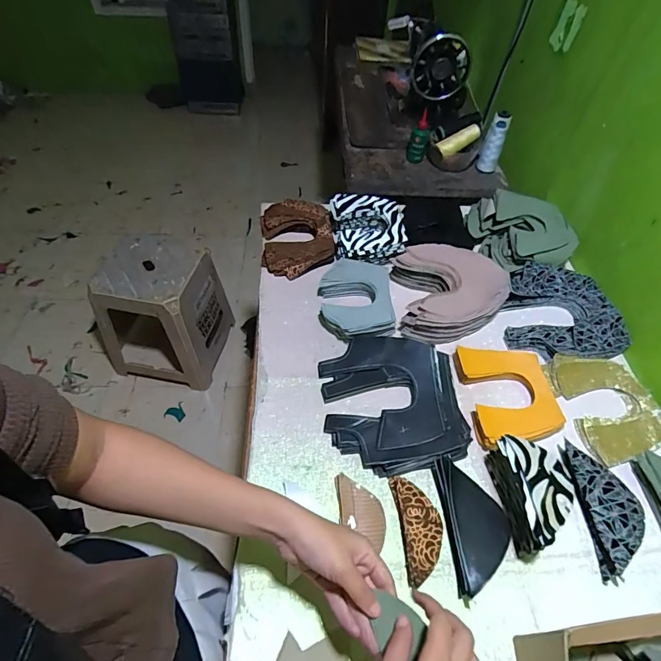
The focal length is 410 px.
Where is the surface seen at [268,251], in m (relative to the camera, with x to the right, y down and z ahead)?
(-0.117, -0.149, 0.775)

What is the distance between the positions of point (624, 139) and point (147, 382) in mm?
1406

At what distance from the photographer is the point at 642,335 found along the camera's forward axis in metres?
0.647

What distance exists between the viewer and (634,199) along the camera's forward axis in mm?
649

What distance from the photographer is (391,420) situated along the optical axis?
0.567m

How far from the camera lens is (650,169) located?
62.1 centimetres

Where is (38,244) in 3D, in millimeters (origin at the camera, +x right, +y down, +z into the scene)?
(-1242, -363, 1756)

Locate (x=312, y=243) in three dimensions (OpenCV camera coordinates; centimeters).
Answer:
(-3.3, -16.2, 76.9)

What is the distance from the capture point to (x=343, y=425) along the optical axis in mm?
573

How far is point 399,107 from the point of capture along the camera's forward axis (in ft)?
3.628

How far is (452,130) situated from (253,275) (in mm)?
1092

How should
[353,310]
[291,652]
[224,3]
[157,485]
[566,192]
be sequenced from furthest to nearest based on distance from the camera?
[224,3]
[566,192]
[353,310]
[291,652]
[157,485]

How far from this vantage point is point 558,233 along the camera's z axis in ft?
2.555

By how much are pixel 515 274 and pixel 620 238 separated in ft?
0.548

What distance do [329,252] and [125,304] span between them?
0.677m

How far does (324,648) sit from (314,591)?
5.0 cm

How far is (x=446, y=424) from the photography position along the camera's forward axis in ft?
1.830

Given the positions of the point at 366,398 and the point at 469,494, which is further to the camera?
the point at 366,398

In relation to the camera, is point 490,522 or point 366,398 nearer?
point 490,522

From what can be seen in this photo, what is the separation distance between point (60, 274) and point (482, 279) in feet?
5.393

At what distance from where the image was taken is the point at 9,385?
0.874ft

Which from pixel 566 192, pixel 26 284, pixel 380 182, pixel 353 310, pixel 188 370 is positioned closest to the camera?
pixel 353 310

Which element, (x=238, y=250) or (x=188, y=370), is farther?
(x=238, y=250)
